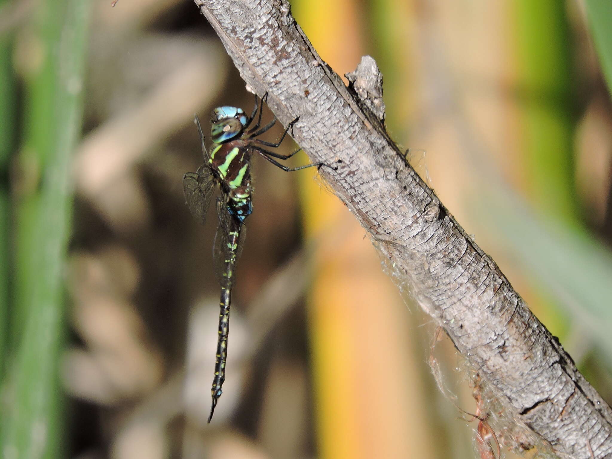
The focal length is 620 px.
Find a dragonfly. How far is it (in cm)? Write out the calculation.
Position in the image: (229, 200)
Edges: (210, 421), (256, 95)
Apparent size = sqrt((256 - 210)**2 + (421 - 95)**2) = 329 px
Physical size ~ 6.7 cm
Distance from the camera = focal length * physical size / apparent size = 620 * 6.7 / 329 = 12.6 cm
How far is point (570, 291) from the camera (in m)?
0.07
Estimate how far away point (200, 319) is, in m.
0.17
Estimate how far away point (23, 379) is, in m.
0.09
